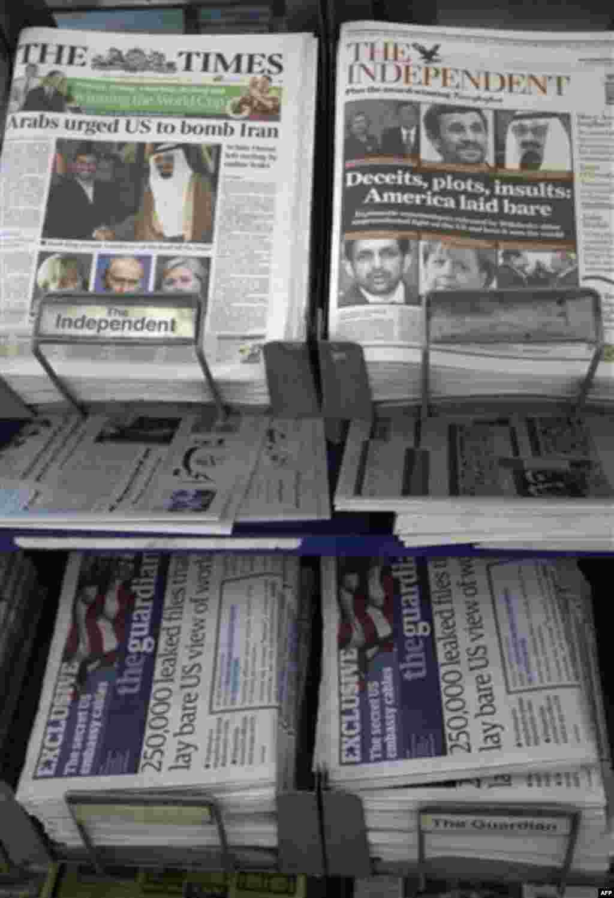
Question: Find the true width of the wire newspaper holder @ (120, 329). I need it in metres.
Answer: 0.15m

